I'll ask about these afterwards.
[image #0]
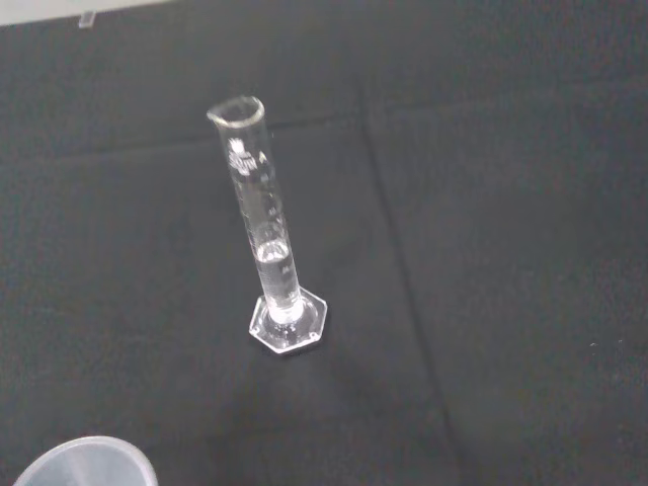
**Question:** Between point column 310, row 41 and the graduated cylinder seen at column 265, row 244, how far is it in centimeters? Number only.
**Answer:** 45.1

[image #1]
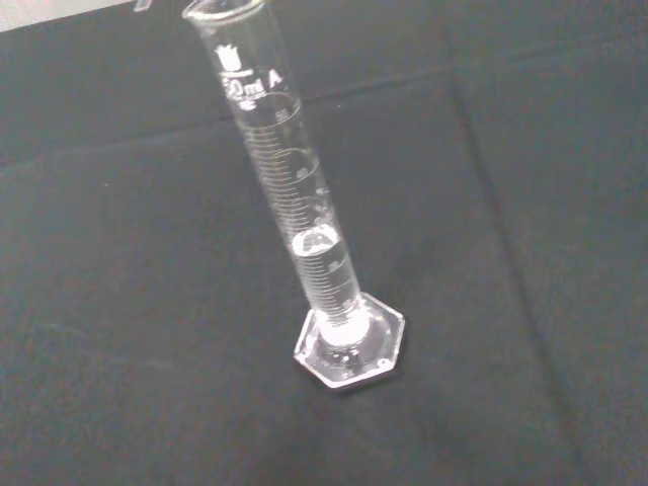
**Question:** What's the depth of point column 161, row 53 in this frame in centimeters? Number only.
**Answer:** 67.1

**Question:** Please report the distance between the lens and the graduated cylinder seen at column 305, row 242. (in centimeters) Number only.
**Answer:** 27.7

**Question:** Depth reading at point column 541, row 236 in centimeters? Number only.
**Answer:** 36.7

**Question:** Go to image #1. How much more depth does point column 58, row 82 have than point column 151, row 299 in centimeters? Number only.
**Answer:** 27.6

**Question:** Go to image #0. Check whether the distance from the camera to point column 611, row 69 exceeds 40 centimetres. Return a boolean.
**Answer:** true

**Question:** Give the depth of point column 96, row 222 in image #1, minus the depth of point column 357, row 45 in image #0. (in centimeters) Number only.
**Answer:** -27.8

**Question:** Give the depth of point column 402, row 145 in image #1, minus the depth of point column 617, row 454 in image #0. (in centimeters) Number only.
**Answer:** 7.3

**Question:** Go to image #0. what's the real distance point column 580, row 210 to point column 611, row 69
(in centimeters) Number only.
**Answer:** 23.2

